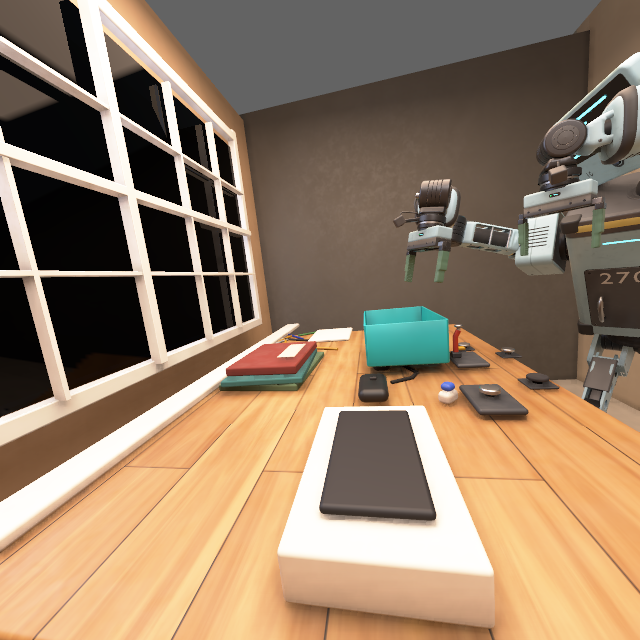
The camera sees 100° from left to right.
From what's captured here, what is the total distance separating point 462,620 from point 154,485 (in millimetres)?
456

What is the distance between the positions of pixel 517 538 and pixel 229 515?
1.168 feet

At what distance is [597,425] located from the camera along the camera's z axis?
1.578ft

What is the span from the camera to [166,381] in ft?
4.117

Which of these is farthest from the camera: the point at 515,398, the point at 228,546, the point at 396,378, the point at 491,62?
the point at 491,62

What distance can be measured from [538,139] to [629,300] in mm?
1857

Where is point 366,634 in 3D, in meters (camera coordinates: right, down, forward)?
(0.041, 0.275, 0.235)

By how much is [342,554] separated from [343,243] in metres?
2.290

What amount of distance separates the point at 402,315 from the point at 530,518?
0.848 m

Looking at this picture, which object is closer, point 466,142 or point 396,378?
point 396,378

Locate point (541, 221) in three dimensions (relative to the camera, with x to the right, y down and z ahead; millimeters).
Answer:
(727, -323, 883)

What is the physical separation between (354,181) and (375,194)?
208 millimetres

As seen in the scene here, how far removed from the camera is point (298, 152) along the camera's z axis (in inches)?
90.22

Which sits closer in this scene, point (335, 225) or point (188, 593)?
point (188, 593)

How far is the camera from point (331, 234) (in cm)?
235.6

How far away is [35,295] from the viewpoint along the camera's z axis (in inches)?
24.76

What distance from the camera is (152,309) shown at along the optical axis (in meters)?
0.944

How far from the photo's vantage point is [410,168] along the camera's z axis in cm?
216.2

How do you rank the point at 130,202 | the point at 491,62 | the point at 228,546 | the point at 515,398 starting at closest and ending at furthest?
1. the point at 228,546
2. the point at 515,398
3. the point at 130,202
4. the point at 491,62

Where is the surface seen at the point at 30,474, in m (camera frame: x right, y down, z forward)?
(-0.804, 0.429, 0.747)

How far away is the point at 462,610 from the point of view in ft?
0.754

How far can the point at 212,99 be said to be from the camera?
1853mm

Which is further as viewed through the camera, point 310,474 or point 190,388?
point 190,388
